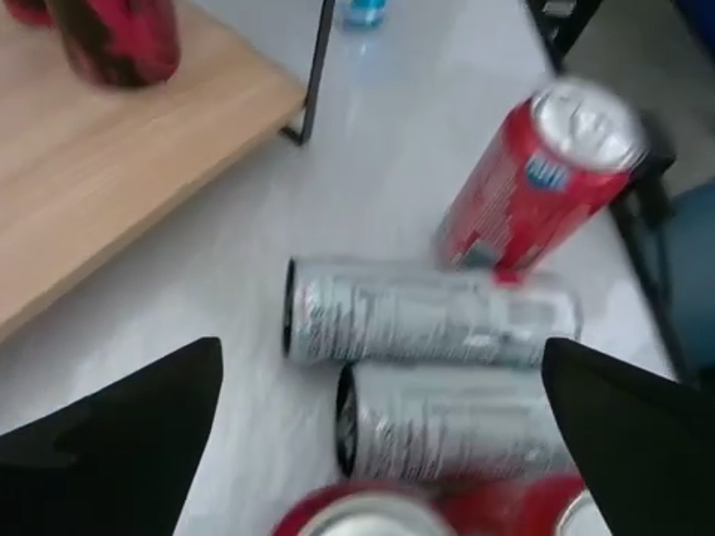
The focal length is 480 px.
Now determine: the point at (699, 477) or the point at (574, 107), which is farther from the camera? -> the point at (574, 107)
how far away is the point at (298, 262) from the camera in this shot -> approx. 24.1 cm
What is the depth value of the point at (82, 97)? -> approx. 27.5 cm
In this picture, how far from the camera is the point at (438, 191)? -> approx. 36.0 cm
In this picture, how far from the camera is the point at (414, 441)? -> approx. 21.6 cm
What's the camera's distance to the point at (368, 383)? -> approx. 22.0 cm
